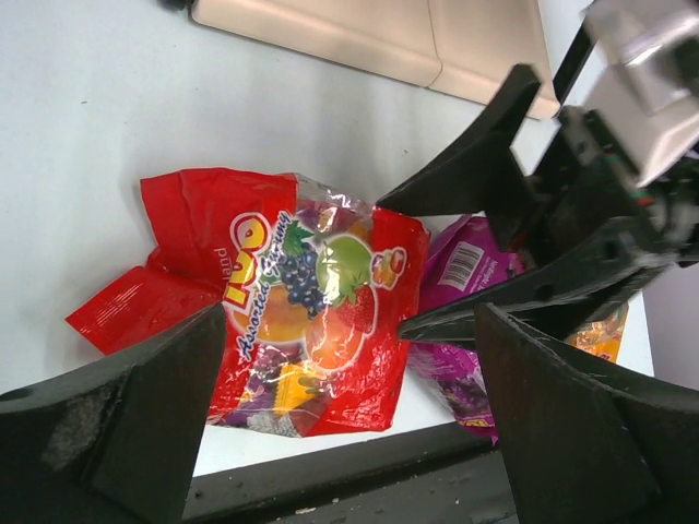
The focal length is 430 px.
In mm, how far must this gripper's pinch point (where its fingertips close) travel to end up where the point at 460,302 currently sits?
87

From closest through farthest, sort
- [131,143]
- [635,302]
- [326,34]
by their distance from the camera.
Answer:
[131,143]
[326,34]
[635,302]

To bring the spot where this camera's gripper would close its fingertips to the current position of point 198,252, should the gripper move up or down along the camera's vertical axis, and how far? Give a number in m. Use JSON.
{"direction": "up", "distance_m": 0.024}

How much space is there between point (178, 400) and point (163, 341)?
0.052ft

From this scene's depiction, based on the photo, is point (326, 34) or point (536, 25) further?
point (536, 25)

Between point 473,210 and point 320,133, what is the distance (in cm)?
13.4

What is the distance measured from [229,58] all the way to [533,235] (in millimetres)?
237

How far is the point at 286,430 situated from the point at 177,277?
104 millimetres

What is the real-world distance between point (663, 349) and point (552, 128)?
444mm

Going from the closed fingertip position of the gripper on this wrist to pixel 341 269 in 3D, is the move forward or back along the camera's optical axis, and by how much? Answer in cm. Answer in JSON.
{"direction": "forward", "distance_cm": 8.2}

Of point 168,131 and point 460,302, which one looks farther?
point 168,131

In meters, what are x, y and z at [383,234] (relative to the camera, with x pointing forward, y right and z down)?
(0.250, 0.018, -0.018)

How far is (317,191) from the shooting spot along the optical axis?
23.5 cm

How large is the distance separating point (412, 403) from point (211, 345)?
257 millimetres

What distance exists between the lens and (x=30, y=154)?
0.724ft

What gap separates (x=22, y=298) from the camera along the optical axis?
211 mm

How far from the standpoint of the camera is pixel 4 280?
208mm

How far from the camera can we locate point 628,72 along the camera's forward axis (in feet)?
0.564

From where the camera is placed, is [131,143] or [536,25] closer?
[131,143]

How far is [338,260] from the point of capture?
230 millimetres

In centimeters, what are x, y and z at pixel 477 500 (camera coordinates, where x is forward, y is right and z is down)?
(38.3, 11.3, 21.3)

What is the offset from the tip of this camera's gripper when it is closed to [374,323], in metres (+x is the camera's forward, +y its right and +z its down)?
(0.097, 0.014, 0.016)

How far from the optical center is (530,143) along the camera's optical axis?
53.0 centimetres

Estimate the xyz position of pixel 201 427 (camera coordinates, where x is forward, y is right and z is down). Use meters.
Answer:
(0.127, -0.045, 0.049)

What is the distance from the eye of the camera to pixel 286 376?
22.1 centimetres

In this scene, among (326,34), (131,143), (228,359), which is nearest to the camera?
(228,359)

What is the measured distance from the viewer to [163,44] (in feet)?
0.891
